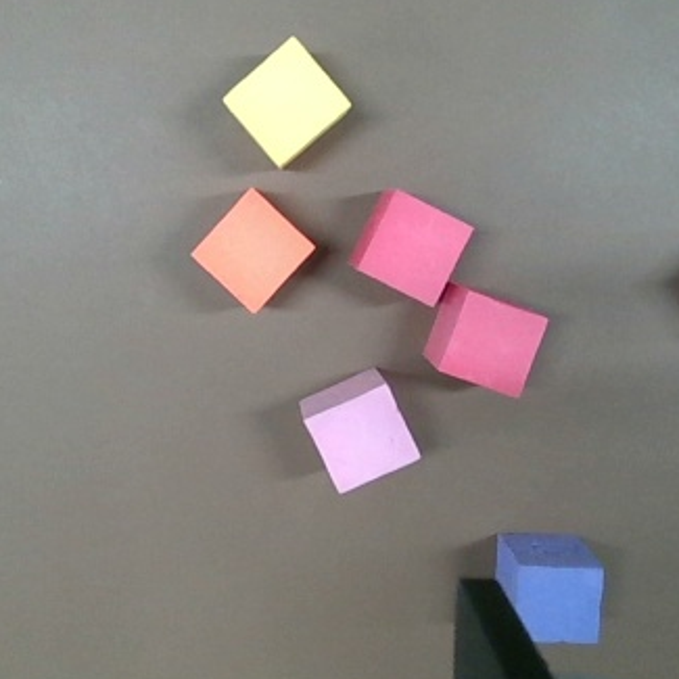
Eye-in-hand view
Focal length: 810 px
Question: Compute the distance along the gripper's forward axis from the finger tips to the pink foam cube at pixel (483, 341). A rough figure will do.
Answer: 39 cm

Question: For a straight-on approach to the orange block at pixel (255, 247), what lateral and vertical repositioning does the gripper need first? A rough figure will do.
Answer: right by 0 cm / up by 7 cm

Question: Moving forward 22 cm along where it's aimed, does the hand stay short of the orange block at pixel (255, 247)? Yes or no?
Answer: yes

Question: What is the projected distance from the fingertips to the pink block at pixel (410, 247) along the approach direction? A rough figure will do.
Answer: 39 cm

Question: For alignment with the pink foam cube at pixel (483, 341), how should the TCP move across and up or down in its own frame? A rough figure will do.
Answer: right by 16 cm / up by 1 cm

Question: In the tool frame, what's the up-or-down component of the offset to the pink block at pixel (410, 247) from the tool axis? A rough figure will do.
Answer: up by 7 cm

